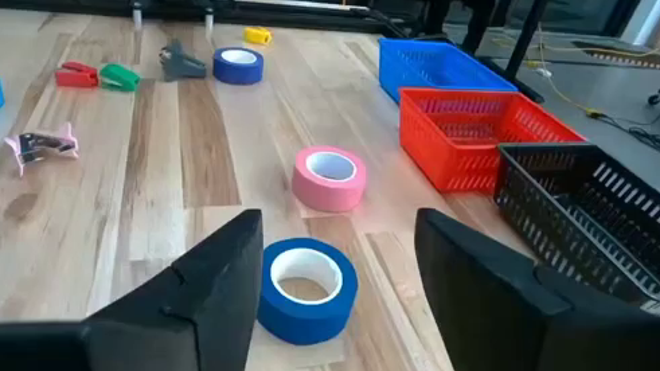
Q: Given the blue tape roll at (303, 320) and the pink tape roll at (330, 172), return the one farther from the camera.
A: The pink tape roll.
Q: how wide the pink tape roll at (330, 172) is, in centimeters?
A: 6.0 cm.
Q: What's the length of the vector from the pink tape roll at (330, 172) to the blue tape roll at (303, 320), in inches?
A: 6.0 in.
